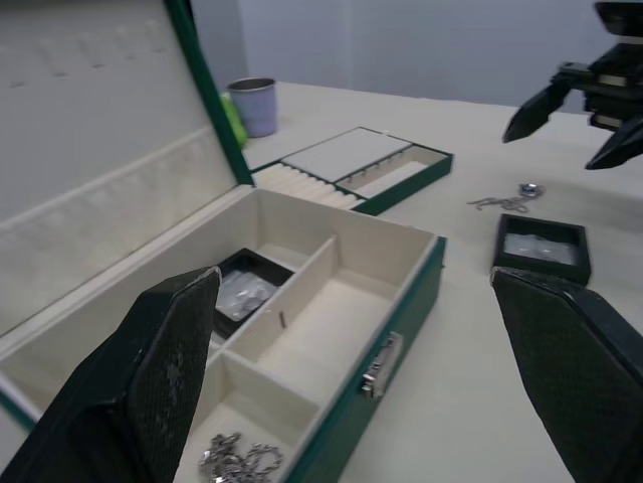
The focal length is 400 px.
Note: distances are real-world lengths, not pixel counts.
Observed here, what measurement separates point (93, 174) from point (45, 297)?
81mm

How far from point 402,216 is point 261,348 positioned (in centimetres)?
21.3

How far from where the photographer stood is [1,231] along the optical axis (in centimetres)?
21.4

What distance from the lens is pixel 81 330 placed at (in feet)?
0.751

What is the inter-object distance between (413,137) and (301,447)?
0.500 metres

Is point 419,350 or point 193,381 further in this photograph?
point 419,350

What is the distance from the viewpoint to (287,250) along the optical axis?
0.345 metres

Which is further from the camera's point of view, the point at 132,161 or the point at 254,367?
the point at 132,161

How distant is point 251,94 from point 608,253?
444 mm

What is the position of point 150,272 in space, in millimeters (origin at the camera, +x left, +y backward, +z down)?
(115, -263, 21)

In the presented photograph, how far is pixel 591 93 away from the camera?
31.4 cm

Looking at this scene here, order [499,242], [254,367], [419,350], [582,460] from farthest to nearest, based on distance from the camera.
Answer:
[499,242] → [419,350] → [254,367] → [582,460]

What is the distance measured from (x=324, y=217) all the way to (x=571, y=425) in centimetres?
24.6

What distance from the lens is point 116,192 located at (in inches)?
10.39

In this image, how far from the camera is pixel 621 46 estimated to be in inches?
11.40

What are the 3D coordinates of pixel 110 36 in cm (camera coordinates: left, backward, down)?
(14.1, -26.0, -13.5)

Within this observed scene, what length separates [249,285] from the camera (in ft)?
0.995

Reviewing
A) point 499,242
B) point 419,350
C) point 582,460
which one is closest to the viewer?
point 582,460

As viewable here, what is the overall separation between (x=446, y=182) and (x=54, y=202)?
1.241 ft

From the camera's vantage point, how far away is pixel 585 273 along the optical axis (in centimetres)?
28.4

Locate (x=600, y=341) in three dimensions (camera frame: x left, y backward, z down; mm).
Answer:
(-45, -63, 16)

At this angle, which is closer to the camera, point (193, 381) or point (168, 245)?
point (193, 381)

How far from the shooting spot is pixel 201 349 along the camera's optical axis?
8.6 centimetres
